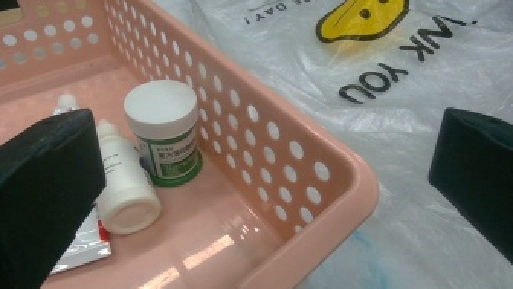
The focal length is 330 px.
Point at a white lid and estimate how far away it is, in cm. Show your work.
Location: (161, 109)
Edge pixels: (125, 109), (197, 109)
Span in the image = 197 - 125 = 72 px
Actual span ≈ 3.9 cm
Distance from the camera = focal length * actual span / span in the image = 330 * 3.9 / 72 = 17.9 cm
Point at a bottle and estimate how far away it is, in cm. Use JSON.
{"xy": [127, 201], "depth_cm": 16.9}
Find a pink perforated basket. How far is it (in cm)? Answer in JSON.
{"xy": [280, 196], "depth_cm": 17.0}
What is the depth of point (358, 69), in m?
0.310
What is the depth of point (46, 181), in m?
0.063
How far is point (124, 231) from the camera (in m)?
0.180
